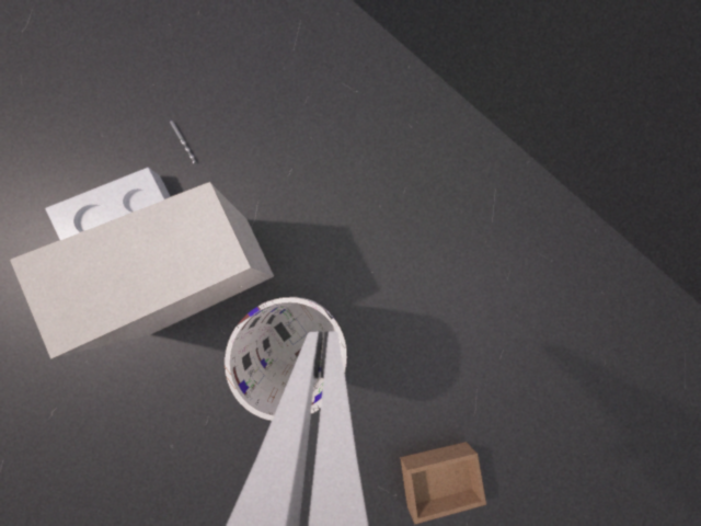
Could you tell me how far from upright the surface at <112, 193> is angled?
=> 90 degrees
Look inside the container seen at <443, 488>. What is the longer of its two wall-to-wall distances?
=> 7 cm
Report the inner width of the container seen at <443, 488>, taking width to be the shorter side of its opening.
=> 4 cm
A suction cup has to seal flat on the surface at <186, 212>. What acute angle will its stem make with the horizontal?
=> 90 degrees
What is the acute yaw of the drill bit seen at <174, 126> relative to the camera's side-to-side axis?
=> 59 degrees
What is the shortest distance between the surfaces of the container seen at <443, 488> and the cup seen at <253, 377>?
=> 14 cm
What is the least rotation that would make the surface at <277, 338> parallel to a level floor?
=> 0 degrees
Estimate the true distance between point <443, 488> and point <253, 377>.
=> 25 cm
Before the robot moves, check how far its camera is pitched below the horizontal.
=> 80 degrees
